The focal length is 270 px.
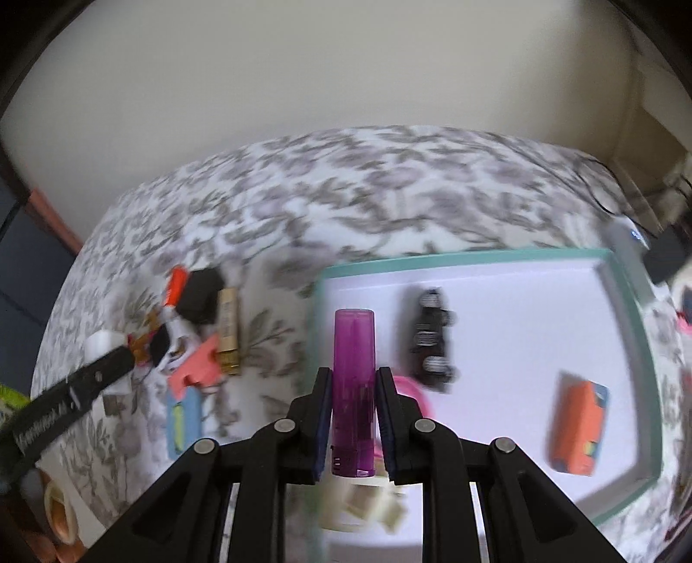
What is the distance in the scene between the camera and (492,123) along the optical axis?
33.2cm

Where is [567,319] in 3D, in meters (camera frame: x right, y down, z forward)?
(0.189, 0.013, 0.176)

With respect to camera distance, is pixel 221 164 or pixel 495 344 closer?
pixel 495 344

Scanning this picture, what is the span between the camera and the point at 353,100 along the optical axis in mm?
351

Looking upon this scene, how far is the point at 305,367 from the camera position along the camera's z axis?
20.4cm

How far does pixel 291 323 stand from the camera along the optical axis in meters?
0.225

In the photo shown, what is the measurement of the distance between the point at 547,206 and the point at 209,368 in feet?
1.289

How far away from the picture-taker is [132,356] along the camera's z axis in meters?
0.132

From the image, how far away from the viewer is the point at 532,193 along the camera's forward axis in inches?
9.80

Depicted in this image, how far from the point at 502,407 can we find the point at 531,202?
0.768 ft

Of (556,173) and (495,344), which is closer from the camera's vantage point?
(495,344)

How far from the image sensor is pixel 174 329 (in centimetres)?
19.0

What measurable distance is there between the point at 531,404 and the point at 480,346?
0.204 feet

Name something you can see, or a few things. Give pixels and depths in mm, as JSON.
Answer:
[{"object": "purple lighter", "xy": [354, 390], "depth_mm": 115}, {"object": "black toy car", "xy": [433, 342], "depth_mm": 160}]

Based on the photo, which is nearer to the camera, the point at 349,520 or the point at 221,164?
the point at 349,520

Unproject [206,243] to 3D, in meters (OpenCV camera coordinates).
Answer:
(-0.184, -0.079, 0.299)

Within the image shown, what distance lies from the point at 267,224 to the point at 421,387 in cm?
24.0

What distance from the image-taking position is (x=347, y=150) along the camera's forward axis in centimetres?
34.2
